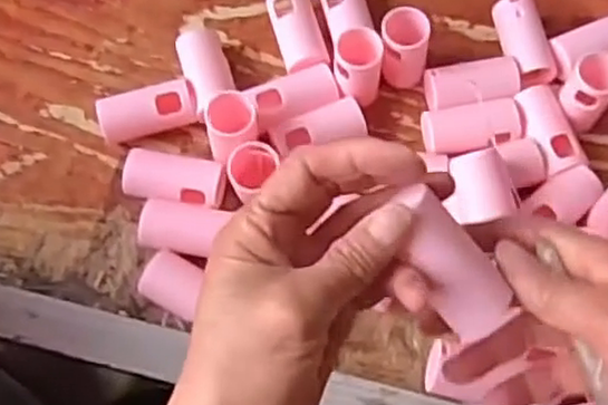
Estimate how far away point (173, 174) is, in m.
0.48
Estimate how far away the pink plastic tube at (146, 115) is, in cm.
51.4
